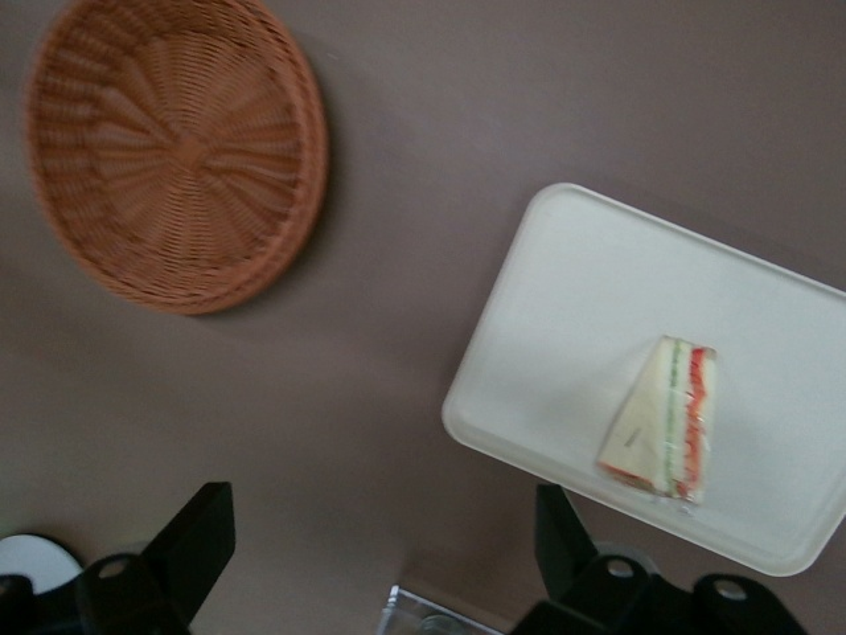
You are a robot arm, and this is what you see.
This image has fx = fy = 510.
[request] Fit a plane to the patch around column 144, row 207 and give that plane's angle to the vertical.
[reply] About 88 deg
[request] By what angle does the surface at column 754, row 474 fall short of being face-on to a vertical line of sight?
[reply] About 0 deg
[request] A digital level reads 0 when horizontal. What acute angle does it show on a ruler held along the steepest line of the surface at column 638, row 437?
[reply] About 84 deg
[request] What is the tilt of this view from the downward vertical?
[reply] About 13 deg
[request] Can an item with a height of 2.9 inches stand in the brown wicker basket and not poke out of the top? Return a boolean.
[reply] False
